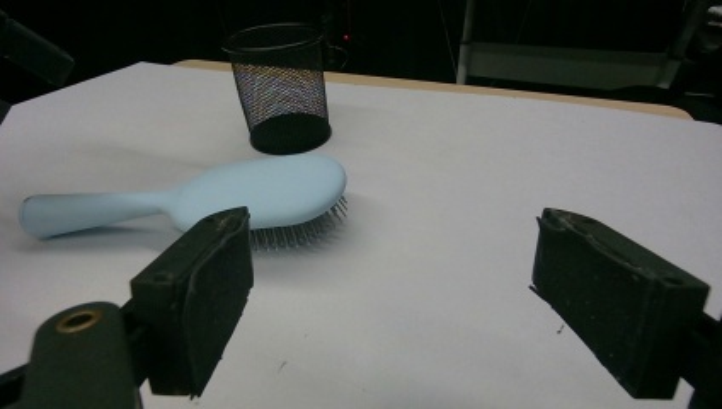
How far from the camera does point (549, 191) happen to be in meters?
0.289

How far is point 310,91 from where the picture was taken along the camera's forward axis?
328 millimetres

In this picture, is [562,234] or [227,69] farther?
[227,69]

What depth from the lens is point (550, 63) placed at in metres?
1.514

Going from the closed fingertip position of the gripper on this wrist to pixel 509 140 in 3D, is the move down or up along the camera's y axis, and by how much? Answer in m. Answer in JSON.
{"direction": "up", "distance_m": 0.067}

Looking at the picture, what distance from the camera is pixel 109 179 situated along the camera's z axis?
32.9cm

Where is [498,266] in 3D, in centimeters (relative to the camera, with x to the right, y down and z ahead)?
(8.6, 3.9, 23.0)

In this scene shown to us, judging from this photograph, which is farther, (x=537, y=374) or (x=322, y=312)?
(x=322, y=312)

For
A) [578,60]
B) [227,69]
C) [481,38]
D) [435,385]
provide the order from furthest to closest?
[481,38], [578,60], [227,69], [435,385]

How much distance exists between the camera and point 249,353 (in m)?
0.189

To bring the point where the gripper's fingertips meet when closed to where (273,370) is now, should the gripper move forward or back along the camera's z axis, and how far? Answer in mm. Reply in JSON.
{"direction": "forward", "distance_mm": 69}

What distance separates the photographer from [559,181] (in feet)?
0.982

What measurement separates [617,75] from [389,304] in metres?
1.678

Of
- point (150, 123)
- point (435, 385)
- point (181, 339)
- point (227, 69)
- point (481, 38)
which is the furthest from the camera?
point (481, 38)

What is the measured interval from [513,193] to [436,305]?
0.128m

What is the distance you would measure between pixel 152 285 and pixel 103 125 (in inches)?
18.03

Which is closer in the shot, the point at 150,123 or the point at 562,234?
the point at 562,234

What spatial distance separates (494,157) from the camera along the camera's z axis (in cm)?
33.2

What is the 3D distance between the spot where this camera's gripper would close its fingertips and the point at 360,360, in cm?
10.2

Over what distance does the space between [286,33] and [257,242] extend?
0.210 meters

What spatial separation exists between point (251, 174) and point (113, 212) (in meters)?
0.097

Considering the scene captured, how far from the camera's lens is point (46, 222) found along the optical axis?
250mm

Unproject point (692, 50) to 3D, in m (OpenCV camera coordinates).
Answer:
(1.238, -0.571, 1.373)

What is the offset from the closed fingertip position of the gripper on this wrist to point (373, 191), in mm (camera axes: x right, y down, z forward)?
(2, -16, 186)

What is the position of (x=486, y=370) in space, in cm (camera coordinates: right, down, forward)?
(6.1, 8.1, 17.7)

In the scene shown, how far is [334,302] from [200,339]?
14.8cm

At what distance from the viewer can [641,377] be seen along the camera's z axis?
2.65 inches
